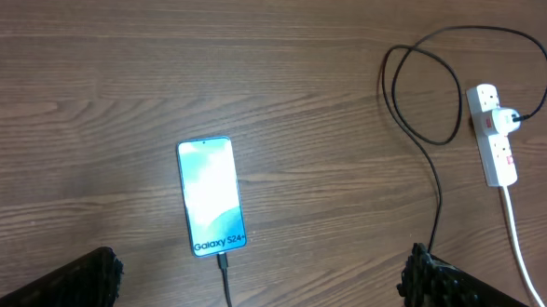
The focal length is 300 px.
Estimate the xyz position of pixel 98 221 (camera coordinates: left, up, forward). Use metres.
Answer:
(0.220, -0.086, 0.372)

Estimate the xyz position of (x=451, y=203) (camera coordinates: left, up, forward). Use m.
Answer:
(-0.338, -0.095, 0.579)

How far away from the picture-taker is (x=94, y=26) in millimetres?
404

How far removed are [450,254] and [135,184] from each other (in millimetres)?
555

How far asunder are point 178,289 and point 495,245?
605 mm

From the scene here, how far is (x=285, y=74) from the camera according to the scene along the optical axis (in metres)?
0.49

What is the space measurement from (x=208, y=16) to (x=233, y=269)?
1.241 feet

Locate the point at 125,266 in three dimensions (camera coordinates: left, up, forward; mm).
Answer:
(188, -144, 375)

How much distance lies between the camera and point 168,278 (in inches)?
15.37

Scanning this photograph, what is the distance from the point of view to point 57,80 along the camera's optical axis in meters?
0.38

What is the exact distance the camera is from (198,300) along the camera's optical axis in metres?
0.40

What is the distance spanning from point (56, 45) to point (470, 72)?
29.52 inches

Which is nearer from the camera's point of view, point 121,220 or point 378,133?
point 121,220

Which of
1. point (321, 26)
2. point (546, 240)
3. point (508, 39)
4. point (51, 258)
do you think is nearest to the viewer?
point (51, 258)

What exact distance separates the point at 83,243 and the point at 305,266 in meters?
0.30

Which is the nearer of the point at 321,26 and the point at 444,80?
the point at 321,26

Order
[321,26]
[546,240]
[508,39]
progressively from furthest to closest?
[508,39], [546,240], [321,26]

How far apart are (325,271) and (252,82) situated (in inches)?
12.40

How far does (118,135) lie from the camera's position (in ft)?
1.29

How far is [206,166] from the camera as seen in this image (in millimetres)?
420

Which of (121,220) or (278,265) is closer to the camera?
(121,220)

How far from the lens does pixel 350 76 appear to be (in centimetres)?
54.0

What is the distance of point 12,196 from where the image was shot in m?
0.34
